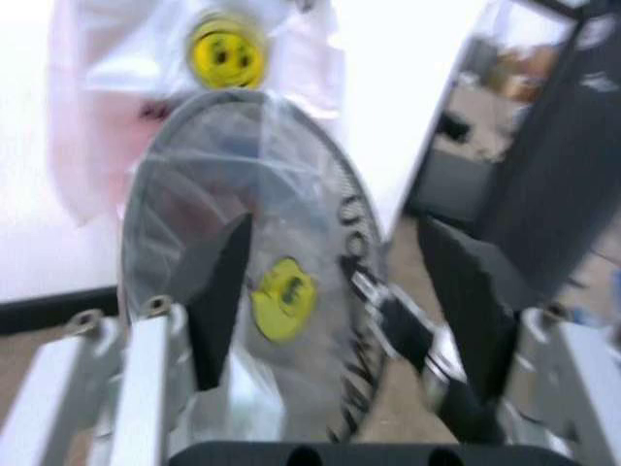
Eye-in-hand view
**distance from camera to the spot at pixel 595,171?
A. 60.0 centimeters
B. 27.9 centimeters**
A

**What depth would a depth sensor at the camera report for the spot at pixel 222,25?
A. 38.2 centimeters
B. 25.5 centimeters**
A

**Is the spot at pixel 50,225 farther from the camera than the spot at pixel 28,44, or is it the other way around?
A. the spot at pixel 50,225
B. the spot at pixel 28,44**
A

